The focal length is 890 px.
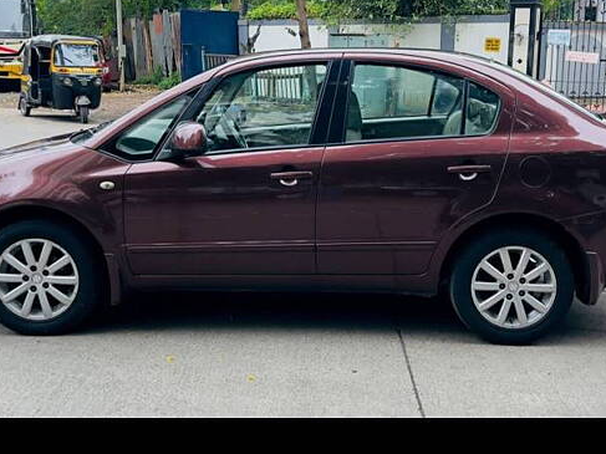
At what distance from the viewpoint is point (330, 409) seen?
4403 mm

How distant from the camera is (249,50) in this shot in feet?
84.5

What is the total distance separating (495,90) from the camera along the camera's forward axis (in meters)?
5.33

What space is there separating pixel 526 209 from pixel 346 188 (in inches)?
41.6

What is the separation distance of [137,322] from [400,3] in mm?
17264

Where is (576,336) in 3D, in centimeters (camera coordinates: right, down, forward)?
(171, 68, 557)

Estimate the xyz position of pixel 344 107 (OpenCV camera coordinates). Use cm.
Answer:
(25, -72, 537)

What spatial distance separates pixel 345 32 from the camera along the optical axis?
74.5 feet

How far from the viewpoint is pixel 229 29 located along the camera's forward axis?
25.5 metres

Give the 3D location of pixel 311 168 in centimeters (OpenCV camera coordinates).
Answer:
(5, -35, 527)

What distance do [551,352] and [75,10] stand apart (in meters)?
34.0

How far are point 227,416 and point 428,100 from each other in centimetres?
229

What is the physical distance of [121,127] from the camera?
548cm

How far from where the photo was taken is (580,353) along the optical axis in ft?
17.2

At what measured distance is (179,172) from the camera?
5340 millimetres

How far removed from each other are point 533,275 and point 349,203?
1164 millimetres

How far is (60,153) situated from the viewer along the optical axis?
5492 mm

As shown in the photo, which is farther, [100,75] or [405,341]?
[100,75]

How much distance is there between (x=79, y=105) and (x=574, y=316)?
15343mm

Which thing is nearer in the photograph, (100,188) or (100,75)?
(100,188)

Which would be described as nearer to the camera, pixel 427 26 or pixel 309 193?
pixel 309 193
